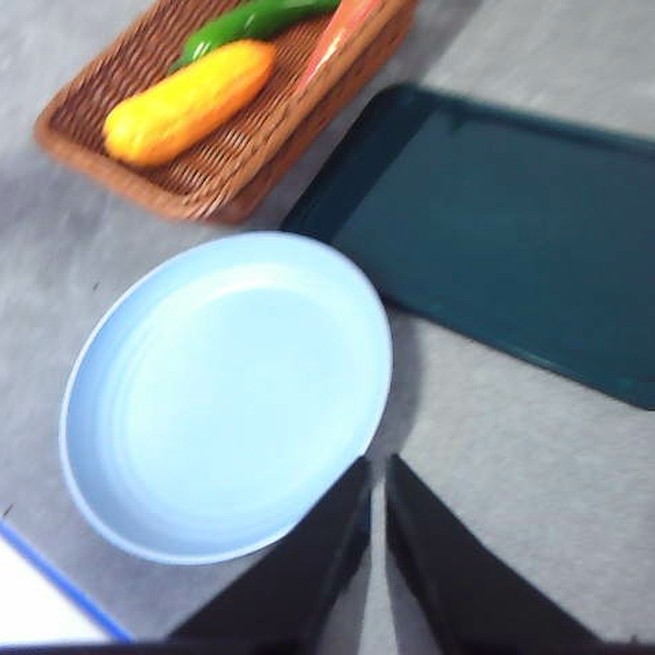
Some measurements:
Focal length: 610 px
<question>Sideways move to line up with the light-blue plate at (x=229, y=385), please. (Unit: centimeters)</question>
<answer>8.9 left</answer>
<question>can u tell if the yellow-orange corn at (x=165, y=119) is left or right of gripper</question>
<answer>left</answer>
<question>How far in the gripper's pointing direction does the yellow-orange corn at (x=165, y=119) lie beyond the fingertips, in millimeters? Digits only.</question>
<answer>343</answer>
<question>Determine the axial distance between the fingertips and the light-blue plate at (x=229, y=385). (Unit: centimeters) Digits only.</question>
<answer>23.1</answer>
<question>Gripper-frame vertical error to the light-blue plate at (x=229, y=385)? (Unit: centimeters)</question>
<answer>9.7 down</answer>
